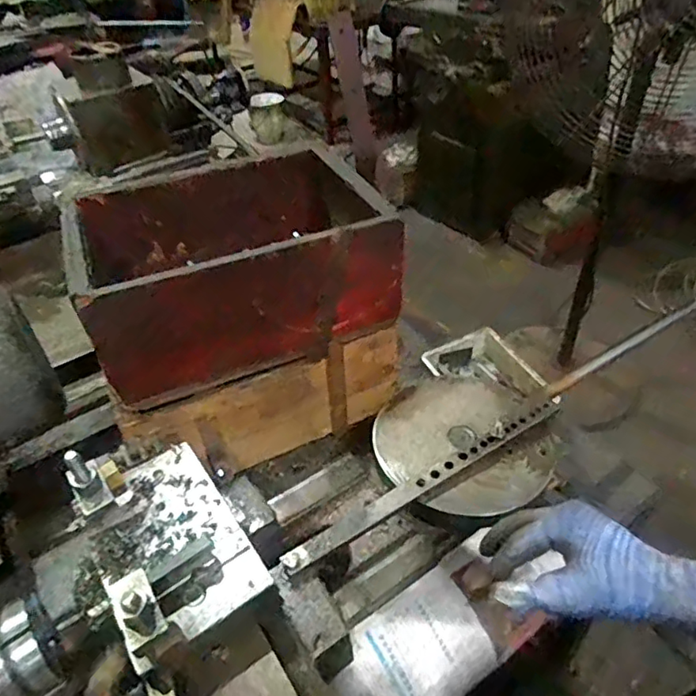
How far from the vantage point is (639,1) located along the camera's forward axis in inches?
41.61

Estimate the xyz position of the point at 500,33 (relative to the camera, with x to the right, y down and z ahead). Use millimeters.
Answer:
(520, -1073, 1922)

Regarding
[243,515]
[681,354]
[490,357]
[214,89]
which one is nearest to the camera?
[243,515]

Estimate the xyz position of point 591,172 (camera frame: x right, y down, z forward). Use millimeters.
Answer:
(1124, -813, 2601)

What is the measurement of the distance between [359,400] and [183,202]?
354mm

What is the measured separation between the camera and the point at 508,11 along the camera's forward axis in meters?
1.852

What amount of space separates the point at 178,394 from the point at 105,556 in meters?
0.208

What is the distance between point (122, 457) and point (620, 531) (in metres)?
0.455

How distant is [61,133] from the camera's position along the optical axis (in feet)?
3.811

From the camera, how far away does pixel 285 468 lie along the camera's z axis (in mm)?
772

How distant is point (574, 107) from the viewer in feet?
7.128

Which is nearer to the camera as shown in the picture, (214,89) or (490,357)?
(490,357)

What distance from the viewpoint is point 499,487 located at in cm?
56.3

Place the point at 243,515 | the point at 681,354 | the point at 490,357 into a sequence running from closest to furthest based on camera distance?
the point at 243,515
the point at 490,357
the point at 681,354

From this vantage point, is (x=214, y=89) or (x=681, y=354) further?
(x=681, y=354)

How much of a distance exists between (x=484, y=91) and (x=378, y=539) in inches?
84.60

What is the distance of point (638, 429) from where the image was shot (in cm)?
172.7

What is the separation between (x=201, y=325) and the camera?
1.986 ft

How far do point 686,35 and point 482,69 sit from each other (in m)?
1.170

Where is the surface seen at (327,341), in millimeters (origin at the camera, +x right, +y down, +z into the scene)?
(-24, -8, 680)

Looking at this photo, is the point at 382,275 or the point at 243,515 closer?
the point at 243,515

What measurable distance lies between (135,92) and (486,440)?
1.064 meters

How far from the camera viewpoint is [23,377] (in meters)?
0.611
